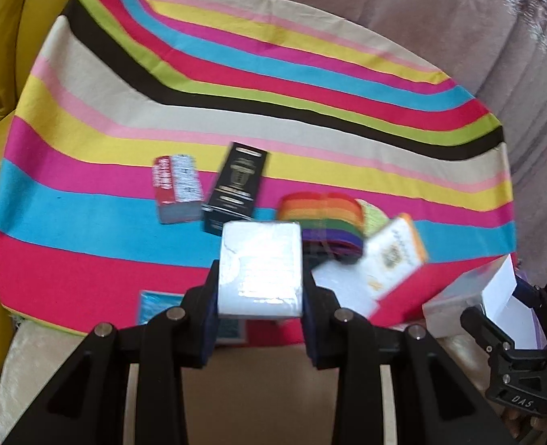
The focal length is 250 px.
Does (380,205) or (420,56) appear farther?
(420,56)

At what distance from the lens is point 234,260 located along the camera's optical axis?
0.325ft

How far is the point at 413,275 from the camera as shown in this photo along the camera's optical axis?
9.72 inches

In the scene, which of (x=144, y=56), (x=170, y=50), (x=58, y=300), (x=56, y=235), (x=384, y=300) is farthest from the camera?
(x=170, y=50)

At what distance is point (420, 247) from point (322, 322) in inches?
6.62

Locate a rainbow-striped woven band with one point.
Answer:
(318, 221)

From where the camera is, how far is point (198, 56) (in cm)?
36.1

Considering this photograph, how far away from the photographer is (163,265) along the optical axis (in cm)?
18.2

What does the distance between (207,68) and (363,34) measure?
1.344 feet

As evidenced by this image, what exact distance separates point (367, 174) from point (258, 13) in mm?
414

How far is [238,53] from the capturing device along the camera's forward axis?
0.41 meters

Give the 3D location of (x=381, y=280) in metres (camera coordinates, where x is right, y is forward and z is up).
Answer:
(0.091, 0.192, -0.049)

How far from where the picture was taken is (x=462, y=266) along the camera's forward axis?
0.28 m

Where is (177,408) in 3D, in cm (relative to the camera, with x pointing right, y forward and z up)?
(-2.1, 4.3, -4.4)

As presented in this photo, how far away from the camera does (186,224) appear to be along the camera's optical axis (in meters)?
0.21

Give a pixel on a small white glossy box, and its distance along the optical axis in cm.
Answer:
[260,269], 10.0 cm

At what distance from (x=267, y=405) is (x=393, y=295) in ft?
0.52

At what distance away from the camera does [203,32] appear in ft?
1.23

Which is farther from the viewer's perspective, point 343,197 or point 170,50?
point 170,50
